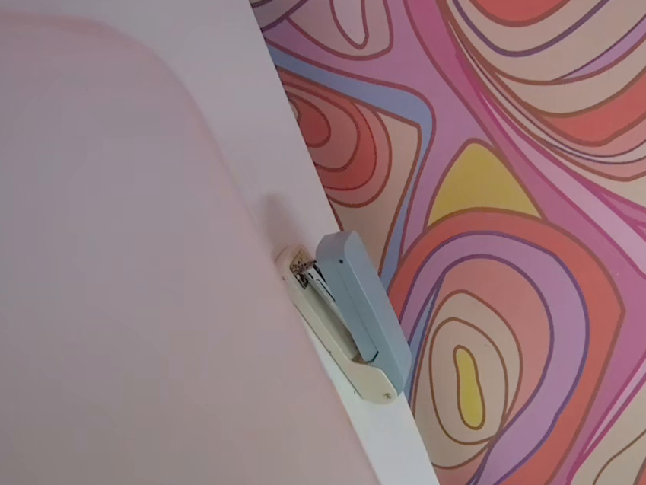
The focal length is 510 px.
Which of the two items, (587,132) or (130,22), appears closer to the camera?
(130,22)

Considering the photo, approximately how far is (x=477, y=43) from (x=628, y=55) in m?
0.133

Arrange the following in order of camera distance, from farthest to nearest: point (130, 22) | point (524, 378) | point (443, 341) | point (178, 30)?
1. point (443, 341)
2. point (524, 378)
3. point (178, 30)
4. point (130, 22)

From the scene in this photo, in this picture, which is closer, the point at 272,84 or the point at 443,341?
the point at 272,84

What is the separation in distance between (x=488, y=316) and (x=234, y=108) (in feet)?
1.003

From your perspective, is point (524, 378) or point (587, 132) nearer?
point (587, 132)

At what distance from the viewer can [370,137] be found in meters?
0.560

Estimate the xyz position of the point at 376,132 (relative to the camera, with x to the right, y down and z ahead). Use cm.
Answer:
(6.1, -10.6, 55.4)

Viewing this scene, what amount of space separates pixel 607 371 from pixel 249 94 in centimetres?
41.5

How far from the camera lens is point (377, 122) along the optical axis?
55.3 cm

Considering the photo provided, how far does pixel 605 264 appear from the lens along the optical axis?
0.448 metres

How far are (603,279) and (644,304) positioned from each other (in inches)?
1.72

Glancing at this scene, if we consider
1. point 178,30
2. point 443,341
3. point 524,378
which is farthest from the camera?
point 443,341

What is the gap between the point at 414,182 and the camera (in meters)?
0.541

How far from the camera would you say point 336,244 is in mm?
396

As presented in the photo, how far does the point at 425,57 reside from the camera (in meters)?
0.513

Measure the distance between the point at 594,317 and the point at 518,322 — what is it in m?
0.075

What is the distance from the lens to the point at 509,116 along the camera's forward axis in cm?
47.8

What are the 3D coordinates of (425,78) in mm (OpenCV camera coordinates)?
(105, -148, 516)

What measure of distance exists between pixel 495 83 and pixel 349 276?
0.232m

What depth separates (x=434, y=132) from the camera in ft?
1.705

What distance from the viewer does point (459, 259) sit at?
20.71 inches

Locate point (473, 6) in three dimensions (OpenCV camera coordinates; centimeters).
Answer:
(14.2, -19.9, 48.2)
